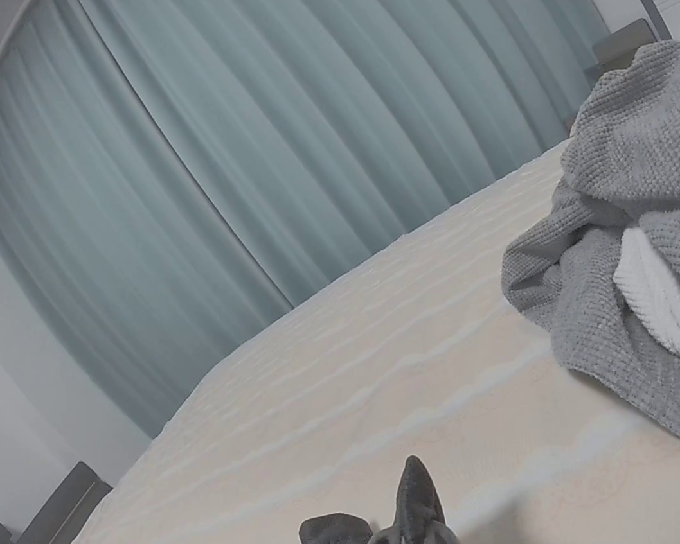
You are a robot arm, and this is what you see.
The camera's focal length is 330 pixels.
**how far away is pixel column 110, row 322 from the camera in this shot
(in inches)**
roughly 70 in

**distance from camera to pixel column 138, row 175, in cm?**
roughly 147 cm

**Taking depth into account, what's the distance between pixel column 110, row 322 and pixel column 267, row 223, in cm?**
roughly 119 cm

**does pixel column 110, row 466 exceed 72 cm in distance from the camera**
yep

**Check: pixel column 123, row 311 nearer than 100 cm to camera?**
nope

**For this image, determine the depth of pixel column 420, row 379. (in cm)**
roughly 22 cm

